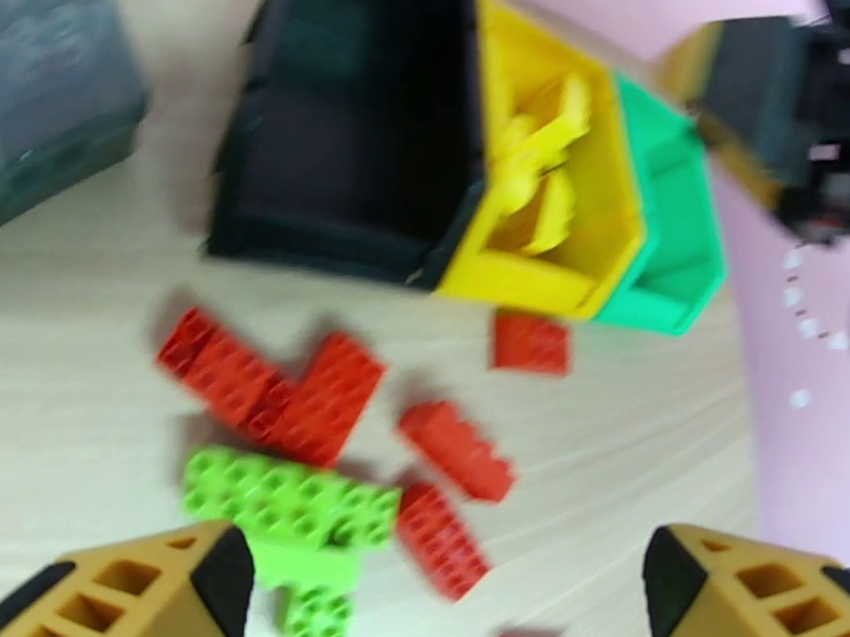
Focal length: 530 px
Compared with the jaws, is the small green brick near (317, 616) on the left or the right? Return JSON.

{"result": "left"}

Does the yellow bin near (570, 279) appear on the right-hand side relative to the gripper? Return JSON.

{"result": true}

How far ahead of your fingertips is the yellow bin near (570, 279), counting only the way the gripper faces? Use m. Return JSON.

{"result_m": 0.221}

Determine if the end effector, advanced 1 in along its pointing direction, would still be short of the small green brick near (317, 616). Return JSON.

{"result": true}

